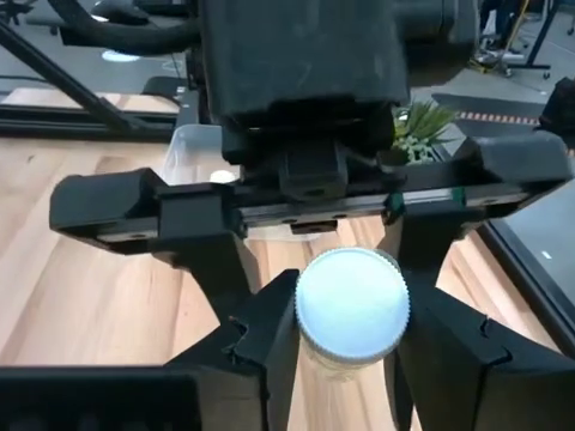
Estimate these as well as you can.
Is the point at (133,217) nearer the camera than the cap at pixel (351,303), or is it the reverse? the cap at pixel (351,303)
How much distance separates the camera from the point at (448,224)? 13.4 centimeters
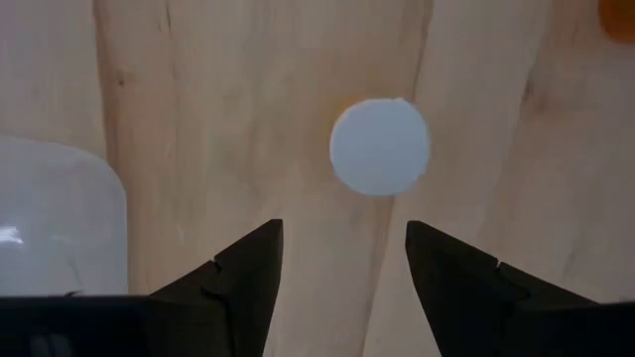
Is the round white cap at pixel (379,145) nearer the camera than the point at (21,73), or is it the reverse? the round white cap at pixel (379,145)
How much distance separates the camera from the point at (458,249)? 8.2 centimeters
